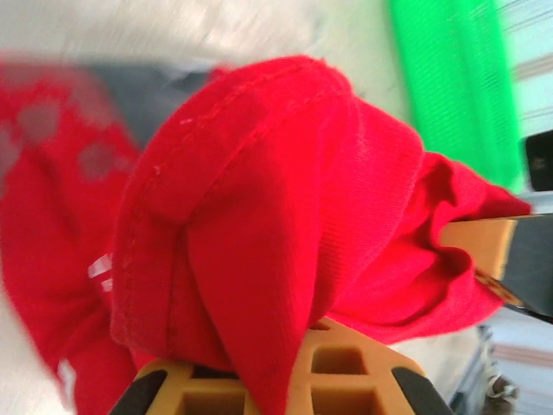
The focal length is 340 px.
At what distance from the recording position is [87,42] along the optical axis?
18.4cm

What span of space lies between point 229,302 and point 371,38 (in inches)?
18.29

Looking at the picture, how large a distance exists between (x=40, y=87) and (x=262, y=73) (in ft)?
0.512

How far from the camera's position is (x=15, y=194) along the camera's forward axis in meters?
0.149

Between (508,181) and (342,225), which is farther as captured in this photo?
(508,181)

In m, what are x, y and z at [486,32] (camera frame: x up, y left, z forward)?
(0.301, -0.373, 0.580)

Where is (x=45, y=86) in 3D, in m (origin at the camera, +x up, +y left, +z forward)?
(0.060, 0.114, 0.166)

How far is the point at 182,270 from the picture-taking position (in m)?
0.062

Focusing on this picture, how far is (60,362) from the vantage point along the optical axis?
15.5 centimetres

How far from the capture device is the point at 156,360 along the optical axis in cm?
6.7

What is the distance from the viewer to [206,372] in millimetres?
65

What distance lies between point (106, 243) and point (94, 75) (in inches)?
3.66

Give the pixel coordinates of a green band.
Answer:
[458,86]

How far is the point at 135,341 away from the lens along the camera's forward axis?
6.5 cm

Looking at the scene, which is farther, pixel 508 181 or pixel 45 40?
pixel 508 181

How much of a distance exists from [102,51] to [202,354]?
0.190 metres

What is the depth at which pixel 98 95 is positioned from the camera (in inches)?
7.26

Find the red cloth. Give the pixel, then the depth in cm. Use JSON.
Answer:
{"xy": [259, 216], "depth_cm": 5.9}

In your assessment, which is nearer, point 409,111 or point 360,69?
point 360,69
